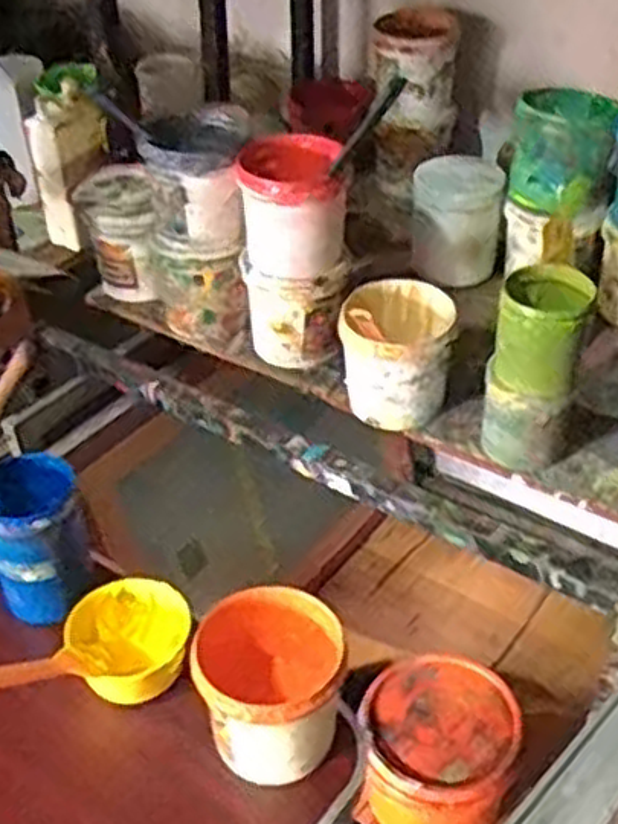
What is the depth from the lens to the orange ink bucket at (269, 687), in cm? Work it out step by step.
Opposite edges: (268, 586), (268, 787)
Physical size parallel to the image plane ≈ 17.6 cm
Size in the image = 787 - 586 = 201 px
Focal length ≈ 990 px
Depth = focal length × physical size / size in the image = 990 × 17.6 / 201 = 86.7 cm
